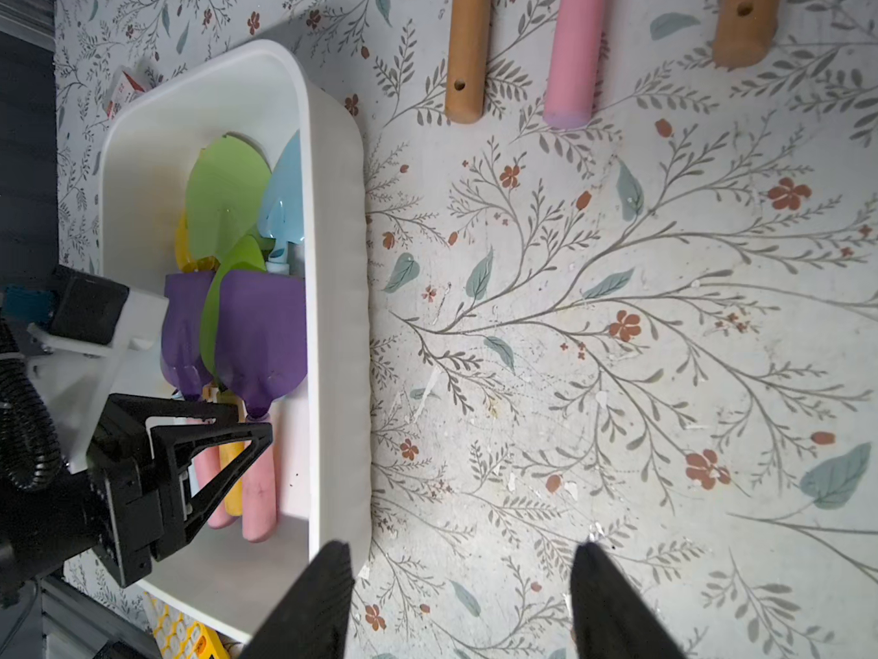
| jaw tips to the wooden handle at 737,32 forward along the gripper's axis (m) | 0.160 |
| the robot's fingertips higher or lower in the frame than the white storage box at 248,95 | lower |
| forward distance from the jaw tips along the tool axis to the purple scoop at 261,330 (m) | 0.213 |
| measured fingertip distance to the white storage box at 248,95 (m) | 0.331 |
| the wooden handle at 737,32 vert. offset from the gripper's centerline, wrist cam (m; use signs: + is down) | -0.107 |
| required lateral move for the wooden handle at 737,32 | right |
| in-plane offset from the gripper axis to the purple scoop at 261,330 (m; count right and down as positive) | (-0.147, 0.059) |
